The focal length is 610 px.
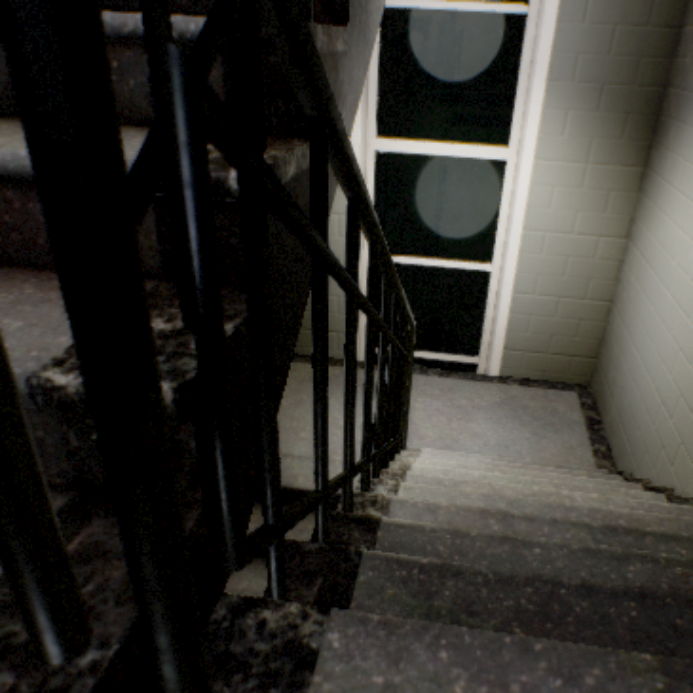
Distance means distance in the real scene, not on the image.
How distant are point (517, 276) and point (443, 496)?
3072mm

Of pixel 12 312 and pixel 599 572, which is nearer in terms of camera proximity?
pixel 12 312

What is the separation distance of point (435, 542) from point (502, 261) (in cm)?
381

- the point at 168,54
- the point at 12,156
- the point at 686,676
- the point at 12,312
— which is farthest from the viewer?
the point at 12,156

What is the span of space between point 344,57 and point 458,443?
10.8 ft

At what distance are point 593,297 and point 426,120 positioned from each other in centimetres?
186

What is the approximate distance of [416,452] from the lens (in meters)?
3.53

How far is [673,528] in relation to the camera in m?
1.95

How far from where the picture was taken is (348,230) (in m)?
1.28

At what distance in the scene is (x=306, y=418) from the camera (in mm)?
4511

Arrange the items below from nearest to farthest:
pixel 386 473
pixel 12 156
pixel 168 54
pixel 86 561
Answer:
pixel 168 54 → pixel 86 561 → pixel 12 156 → pixel 386 473

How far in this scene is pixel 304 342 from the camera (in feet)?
17.8

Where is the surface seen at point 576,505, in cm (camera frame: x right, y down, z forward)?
(82, 57, 206)

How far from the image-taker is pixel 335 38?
1.22 metres

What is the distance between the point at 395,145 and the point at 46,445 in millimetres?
4367

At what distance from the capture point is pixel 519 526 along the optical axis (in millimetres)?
1714

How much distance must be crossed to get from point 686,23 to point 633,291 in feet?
5.38

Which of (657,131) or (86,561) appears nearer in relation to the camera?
(86,561)

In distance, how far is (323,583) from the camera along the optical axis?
1080 millimetres

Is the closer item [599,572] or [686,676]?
[686,676]

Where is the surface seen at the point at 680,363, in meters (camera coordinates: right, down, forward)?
(1.78, 0.10, 3.12)

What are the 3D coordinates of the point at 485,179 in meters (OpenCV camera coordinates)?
(1.08, -1.24, 4.74)

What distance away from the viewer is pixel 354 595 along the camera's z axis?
1.05m
